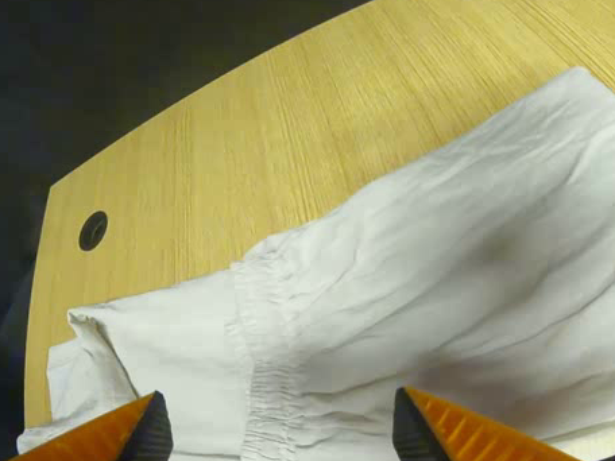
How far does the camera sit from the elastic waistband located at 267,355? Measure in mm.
263 millimeters
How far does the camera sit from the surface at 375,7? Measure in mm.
420 millimeters
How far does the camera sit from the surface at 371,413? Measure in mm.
214 millimeters
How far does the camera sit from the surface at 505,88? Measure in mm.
304 millimeters
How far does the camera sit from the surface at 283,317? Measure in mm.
270 millimeters
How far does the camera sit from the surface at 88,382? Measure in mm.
340 millimeters
